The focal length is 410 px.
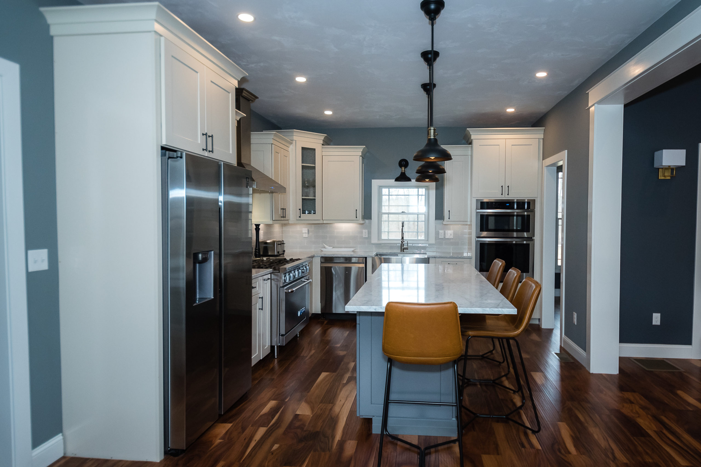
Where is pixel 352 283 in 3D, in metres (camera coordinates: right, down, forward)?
(0.02, 0.69, 5.65)

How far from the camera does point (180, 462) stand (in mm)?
2287

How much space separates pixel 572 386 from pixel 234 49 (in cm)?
395

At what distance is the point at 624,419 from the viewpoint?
9.17ft

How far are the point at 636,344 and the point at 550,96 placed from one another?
110 inches

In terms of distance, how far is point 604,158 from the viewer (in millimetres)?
3684

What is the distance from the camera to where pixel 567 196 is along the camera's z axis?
4469 millimetres

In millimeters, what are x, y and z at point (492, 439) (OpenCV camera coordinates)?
(887, 1286, 2543)

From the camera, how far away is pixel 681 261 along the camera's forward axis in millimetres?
3988

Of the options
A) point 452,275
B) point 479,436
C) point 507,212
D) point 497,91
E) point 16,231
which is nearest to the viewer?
point 16,231

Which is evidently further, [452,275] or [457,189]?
[457,189]

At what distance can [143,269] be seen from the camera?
226 cm

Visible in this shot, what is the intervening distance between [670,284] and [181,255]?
4456 mm

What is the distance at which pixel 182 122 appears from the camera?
7.91ft

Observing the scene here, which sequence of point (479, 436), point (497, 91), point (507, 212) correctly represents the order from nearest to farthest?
point (479, 436), point (497, 91), point (507, 212)

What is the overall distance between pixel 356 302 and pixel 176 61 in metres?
1.73

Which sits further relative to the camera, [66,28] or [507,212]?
[507,212]

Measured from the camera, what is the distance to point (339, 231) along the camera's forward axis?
6273 millimetres

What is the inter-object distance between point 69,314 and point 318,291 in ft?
11.8

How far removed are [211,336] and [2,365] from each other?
102 cm

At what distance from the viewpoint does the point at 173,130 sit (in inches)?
91.4

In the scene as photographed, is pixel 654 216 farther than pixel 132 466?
Yes

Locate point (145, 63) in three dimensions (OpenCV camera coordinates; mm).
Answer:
(-1103, -918, 2193)
